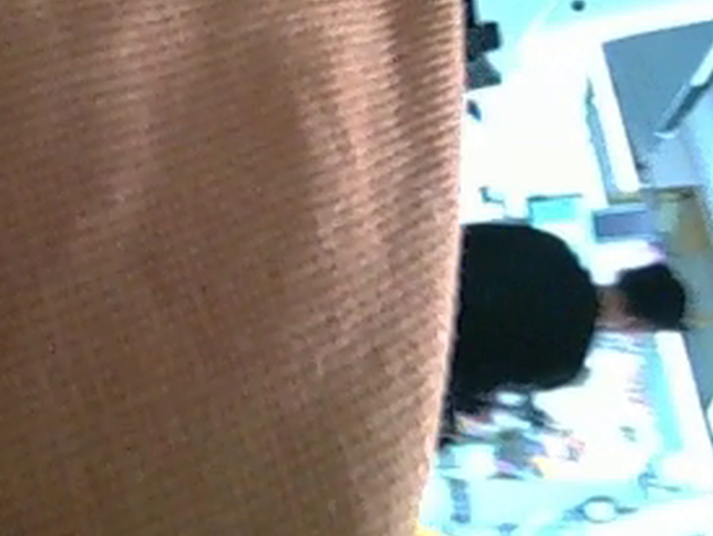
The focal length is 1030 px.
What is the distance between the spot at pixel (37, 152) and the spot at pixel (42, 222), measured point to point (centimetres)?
0.4cm
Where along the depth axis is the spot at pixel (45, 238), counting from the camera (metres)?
0.061m
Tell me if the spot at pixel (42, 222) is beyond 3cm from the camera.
Yes
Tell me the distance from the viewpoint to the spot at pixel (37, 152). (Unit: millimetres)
61mm
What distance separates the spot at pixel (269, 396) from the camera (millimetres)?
62mm
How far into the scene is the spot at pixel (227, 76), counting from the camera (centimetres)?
6.8cm
